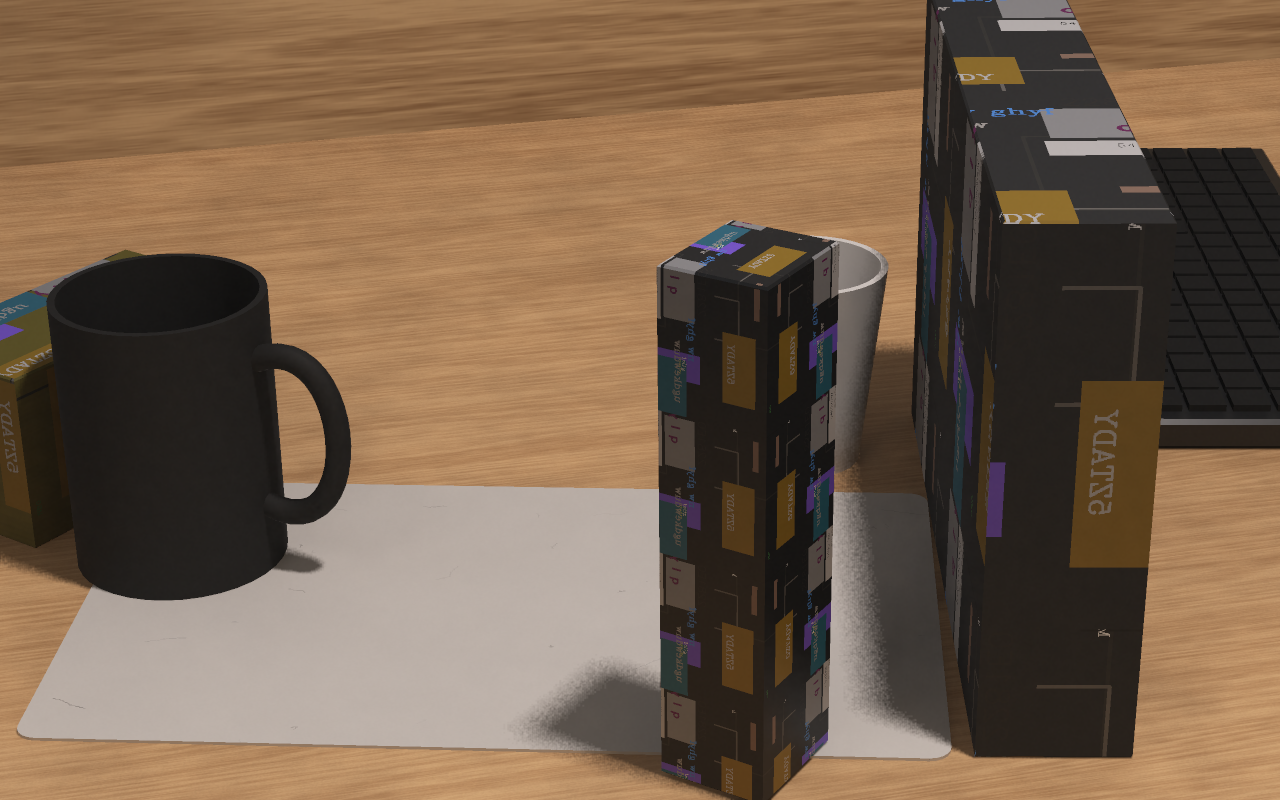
the mug near (181,425)/the box near (746,504) closer to camera = box
lens-to-pixel (857,619) distance (centimeters) = 93.9
pixel (714,286) vs pixel (1196,583) closest = pixel (714,286)
